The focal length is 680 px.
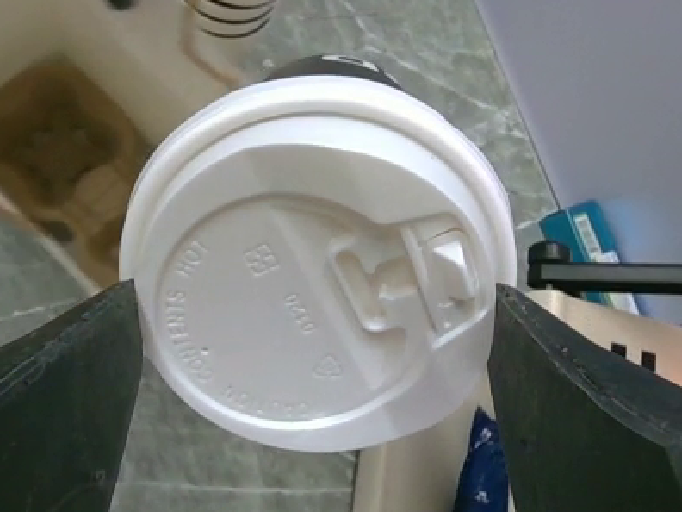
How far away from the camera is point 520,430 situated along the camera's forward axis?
121 millimetres

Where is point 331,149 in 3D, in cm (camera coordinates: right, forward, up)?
(-0.2, 12.7, 2.0)

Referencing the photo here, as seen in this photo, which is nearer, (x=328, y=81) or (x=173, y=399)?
(x=328, y=81)

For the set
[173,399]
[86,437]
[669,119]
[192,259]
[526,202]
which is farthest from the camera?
[526,202]

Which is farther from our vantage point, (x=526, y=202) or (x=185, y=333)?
(x=526, y=202)

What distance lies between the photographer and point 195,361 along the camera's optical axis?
0.145 meters

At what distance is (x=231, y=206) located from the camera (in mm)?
133

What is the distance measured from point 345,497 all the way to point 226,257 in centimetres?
47.6

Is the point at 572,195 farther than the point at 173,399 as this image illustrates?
Yes

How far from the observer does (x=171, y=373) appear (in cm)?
14.7

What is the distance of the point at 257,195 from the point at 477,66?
0.664m

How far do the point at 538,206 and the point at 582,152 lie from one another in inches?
2.82

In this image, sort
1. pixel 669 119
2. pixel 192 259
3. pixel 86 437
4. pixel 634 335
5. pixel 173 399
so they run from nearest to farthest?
pixel 86 437 < pixel 192 259 < pixel 634 335 < pixel 173 399 < pixel 669 119

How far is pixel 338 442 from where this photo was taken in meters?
0.151

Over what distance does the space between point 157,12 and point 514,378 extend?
0.282 m

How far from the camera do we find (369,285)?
0.454 feet

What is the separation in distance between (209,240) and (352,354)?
0.038 meters

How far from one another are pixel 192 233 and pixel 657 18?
580 mm

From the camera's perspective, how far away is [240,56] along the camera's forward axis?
56.2 centimetres

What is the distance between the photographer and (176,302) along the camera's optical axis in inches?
5.55

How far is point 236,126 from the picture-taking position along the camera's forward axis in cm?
13.3

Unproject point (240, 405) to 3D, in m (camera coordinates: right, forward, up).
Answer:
(-0.022, 0.149, -0.032)

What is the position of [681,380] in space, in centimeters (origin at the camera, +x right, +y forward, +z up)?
(21.5, 43.1, -7.8)
